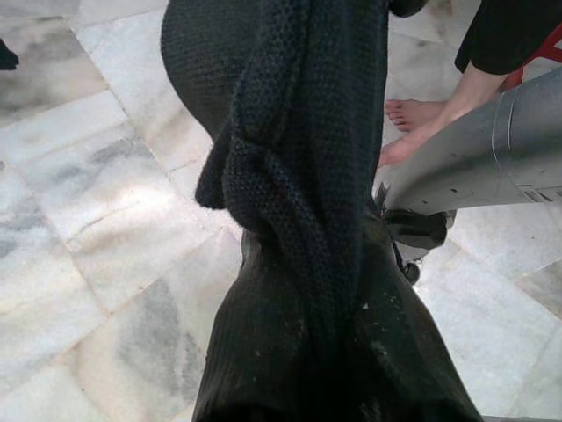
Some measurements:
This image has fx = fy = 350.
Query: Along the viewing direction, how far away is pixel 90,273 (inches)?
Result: 28.9 in
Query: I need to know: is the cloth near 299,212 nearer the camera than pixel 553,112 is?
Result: yes
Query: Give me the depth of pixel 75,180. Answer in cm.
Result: 79.2 cm
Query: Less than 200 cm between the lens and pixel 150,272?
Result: yes
